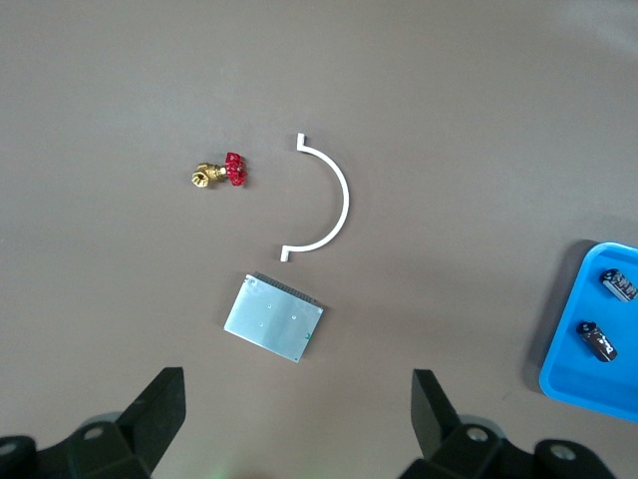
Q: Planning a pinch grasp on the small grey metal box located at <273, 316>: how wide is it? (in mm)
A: 128 millimeters
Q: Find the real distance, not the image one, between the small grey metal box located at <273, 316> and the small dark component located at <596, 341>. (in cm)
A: 50.2 centimeters
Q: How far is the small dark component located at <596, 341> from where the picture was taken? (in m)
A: 0.593 meters
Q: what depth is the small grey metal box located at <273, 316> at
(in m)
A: 0.600 meters
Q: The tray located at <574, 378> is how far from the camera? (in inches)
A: 25.0 inches
